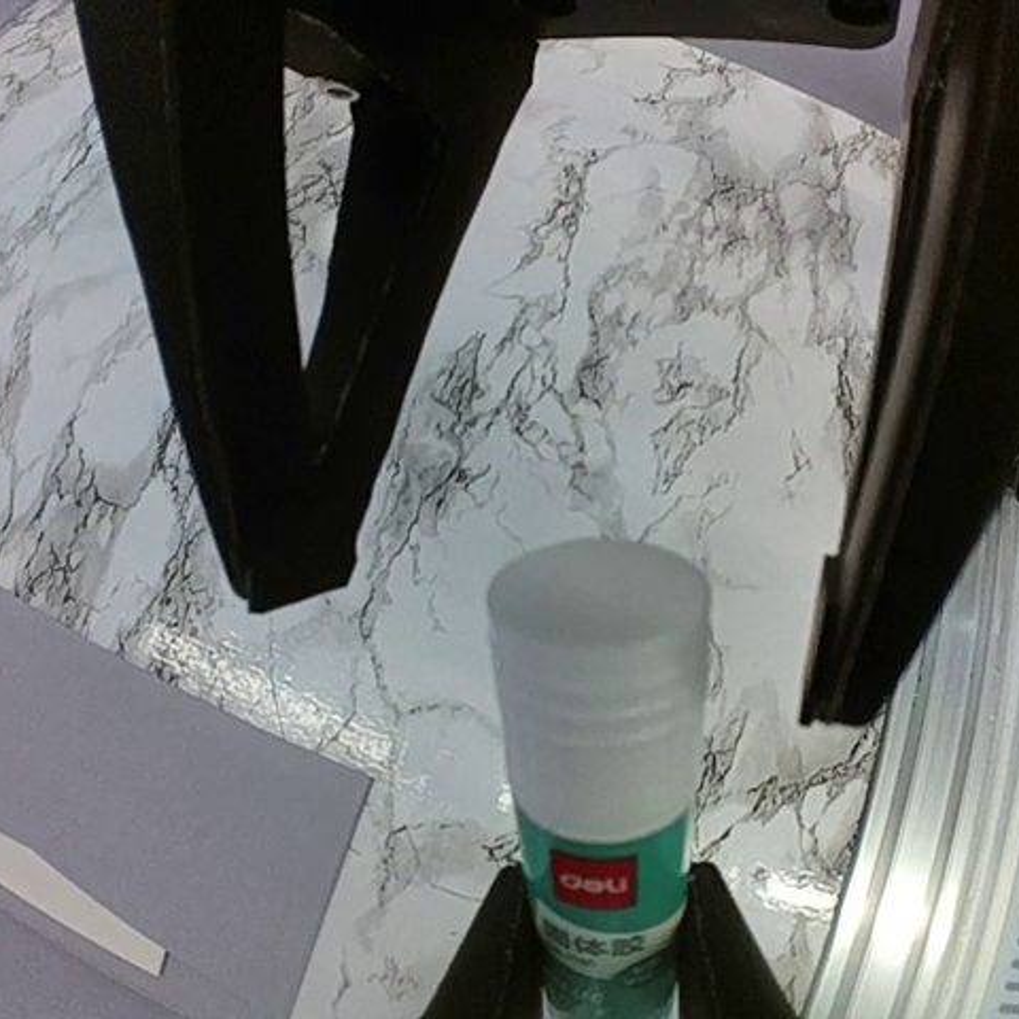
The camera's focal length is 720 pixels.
> Which sits closer to the camera, the envelope located at (204, 828) or the glue stick, in this frame?
For the envelope located at (204, 828) versus the glue stick, closer to the camera is the glue stick.
> In three-dimensional space, how far apart are the envelope located at (204, 828) and the glue stick located at (597, 620)? Give it in centimeters.
A straight line from the envelope located at (204, 828) to the glue stick located at (597, 620) would be 22.2 centimetres long.
> width of the glue stick? Give it in centimeters.
For the glue stick, the width is 1.8 centimetres.
